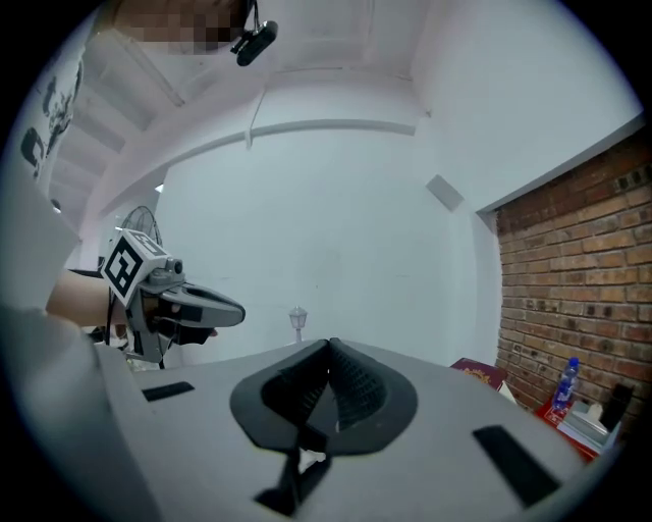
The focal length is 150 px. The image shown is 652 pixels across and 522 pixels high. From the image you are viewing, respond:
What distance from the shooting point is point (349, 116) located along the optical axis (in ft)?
3.193

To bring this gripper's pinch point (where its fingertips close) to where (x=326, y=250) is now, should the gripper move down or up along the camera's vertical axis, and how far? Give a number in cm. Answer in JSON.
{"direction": "up", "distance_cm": 10.8}

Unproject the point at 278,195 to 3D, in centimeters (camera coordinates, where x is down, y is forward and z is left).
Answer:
(-44.3, 99.1, 33.1)

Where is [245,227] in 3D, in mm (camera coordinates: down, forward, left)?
(-218, 983, 565)

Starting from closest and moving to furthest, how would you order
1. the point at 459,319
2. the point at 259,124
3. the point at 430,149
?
1. the point at 459,319
2. the point at 430,149
3. the point at 259,124

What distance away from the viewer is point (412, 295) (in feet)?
2.835

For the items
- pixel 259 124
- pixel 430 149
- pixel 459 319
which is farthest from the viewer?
pixel 259 124

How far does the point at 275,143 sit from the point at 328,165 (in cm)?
52.0

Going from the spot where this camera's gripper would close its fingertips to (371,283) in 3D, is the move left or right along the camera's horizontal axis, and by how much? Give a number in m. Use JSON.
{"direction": "right", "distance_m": 0.274}

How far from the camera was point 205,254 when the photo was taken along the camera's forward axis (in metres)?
0.985

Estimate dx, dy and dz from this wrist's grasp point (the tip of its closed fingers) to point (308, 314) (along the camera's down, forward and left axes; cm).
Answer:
(28.0, 78.6, 10.4)

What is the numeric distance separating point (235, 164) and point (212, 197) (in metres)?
0.333

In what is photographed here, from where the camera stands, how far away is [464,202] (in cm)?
76.9

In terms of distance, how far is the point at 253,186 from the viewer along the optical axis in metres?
1.016

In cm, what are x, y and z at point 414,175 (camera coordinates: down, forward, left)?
(-60.6, 94.9, -63.5)

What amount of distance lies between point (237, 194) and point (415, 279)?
4.511 ft

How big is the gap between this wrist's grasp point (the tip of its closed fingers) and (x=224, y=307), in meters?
0.135

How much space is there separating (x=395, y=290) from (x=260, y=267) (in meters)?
0.859

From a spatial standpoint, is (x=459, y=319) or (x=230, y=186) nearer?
(x=459, y=319)

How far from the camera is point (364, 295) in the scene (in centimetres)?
88.5

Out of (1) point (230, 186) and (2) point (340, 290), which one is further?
(1) point (230, 186)

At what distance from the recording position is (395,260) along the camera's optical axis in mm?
895

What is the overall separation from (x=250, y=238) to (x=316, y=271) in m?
0.507

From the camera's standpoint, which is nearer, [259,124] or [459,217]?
[459,217]

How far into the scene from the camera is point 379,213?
93.4 cm

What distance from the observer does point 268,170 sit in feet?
3.352

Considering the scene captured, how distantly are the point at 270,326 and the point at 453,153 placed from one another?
69.71 inches
